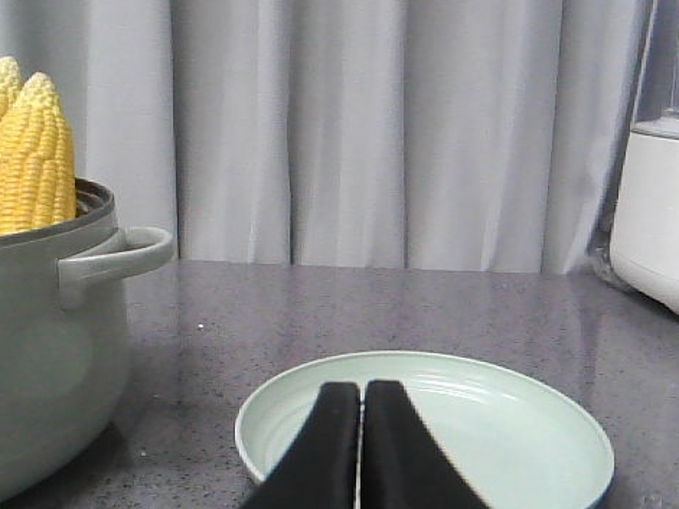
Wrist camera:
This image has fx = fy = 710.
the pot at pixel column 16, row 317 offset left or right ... 0.147 m left
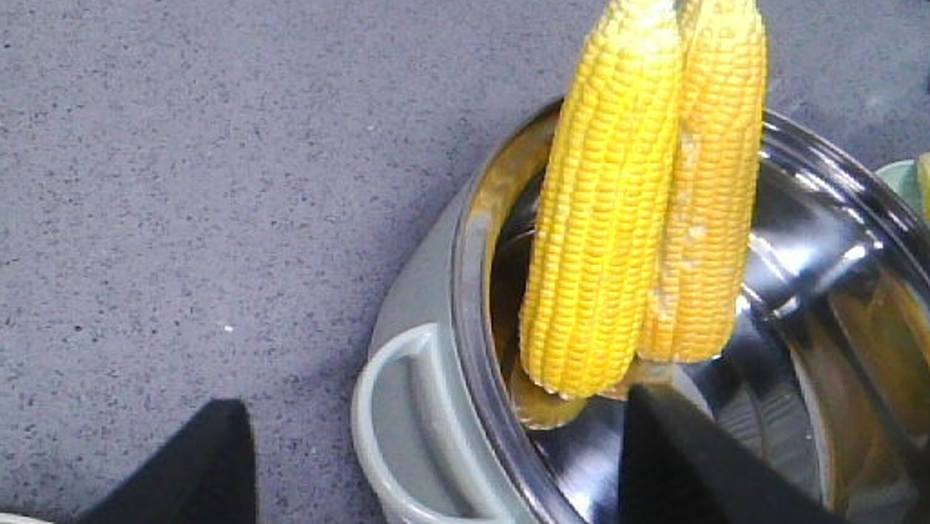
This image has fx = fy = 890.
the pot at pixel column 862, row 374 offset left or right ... 0.196 m right
